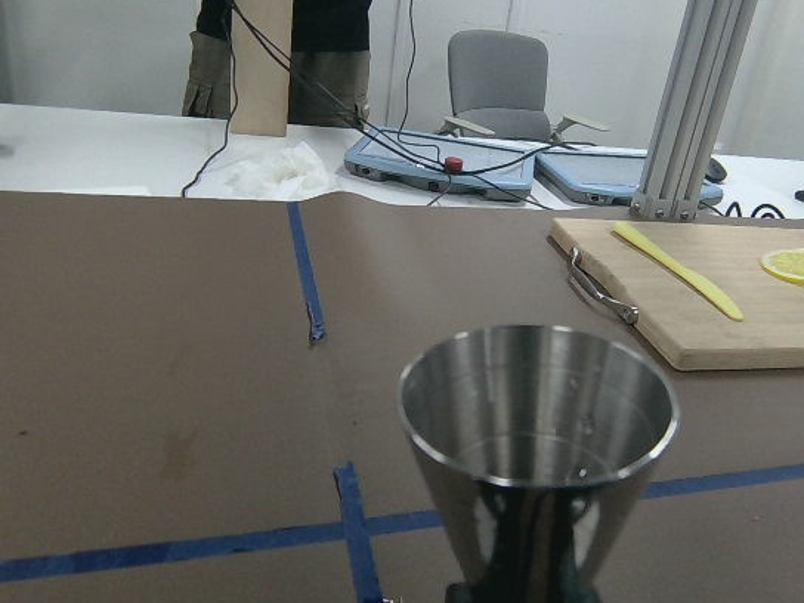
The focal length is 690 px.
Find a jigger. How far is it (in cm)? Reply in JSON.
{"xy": [540, 427], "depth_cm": 19.9}
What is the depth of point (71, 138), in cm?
103.8
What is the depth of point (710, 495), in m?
0.354
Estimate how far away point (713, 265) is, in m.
0.609
